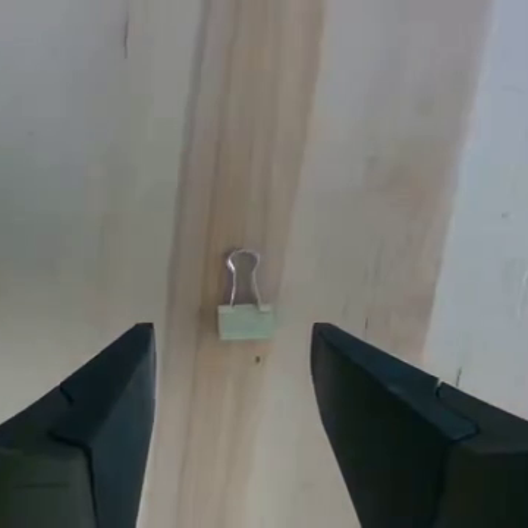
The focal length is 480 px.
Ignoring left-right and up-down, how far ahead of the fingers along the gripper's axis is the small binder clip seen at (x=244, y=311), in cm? 2.6
